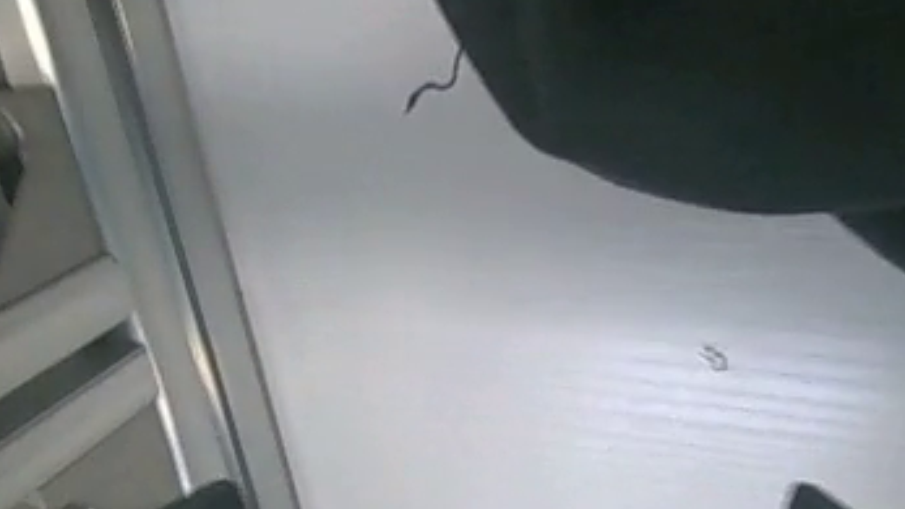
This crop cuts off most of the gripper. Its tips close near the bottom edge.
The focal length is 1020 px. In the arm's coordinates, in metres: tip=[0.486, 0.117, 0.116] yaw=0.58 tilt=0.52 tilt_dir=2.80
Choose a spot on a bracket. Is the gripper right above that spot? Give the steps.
Bracket: at (6, 217)
Spot straight below the gripper: (670, 250)
Error right in the picture: about -0.135 m
Error up in the picture: about 0.012 m
Picture right, in the arm's axes = (cos(yaw), sin(yaw)) = (cos(0.58), sin(0.58)) = (0.836, 0.548)
Picture up, in the arm's axes = (-sin(yaw), cos(yaw)) = (-0.548, 0.836)
Move = error right * picture right + error up * picture up = -0.135 * (0.836, 0.548) + 0.012 * (-0.548, 0.836) = (-0.119, -0.064) m
Goal = tip + move = (0.486, 0.117) + (-0.119, -0.064) = (0.367, 0.053) m
Length of the move = sqrt((-0.119)^2 + (-0.064)^2) = 0.135 m
Lined up (within 0.02 m)? 0.135 >= 0.02, so no
